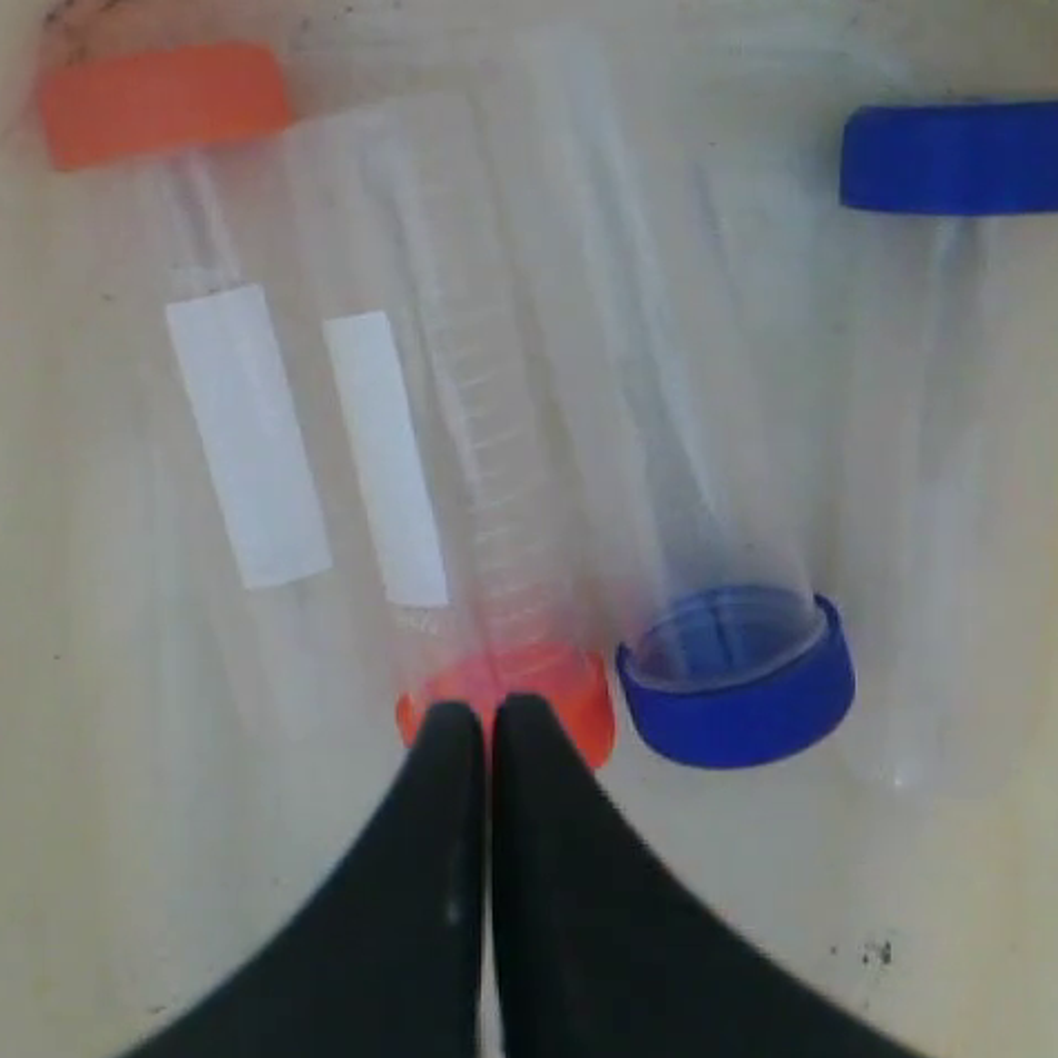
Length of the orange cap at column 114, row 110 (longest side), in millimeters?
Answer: It's about 35 millimeters long.
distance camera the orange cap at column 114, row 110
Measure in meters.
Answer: Roughly 0.148 meters from the viewpoint.
